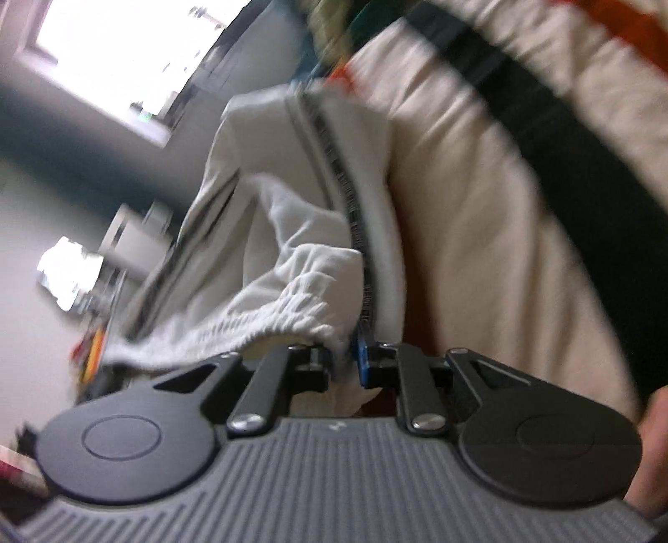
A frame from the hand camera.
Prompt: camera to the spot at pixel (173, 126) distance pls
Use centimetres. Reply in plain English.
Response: Close to 159 centimetres.

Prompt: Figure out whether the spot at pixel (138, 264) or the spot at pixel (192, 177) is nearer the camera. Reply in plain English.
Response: The spot at pixel (138, 264) is nearer the lens.

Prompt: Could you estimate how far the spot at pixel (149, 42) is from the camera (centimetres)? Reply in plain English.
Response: About 122 centimetres from the camera.

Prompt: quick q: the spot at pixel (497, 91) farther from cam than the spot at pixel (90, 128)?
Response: no

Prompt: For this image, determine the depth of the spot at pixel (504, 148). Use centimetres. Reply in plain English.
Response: Its depth is about 23 centimetres.

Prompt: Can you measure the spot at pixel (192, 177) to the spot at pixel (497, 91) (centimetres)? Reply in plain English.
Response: Around 195 centimetres, point to point.

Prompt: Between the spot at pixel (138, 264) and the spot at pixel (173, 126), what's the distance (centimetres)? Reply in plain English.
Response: 91 centimetres or so.

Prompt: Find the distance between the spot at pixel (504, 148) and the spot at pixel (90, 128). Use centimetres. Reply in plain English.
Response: That's roughly 223 centimetres.

